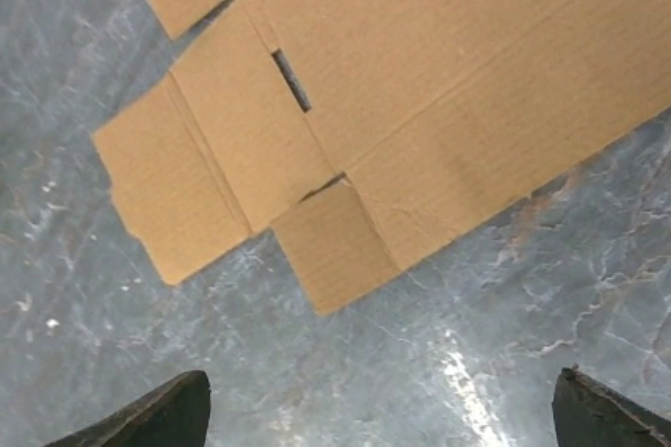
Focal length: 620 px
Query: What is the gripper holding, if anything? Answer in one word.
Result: Nothing
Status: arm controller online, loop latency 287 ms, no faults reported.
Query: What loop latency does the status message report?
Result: The status message reports a loop latency of 287 ms.
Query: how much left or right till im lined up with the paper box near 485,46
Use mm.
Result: 39 right
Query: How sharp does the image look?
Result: The image is somewhat soft and blurry, especially toward the edges.
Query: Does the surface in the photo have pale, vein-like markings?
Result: Yes, it does.
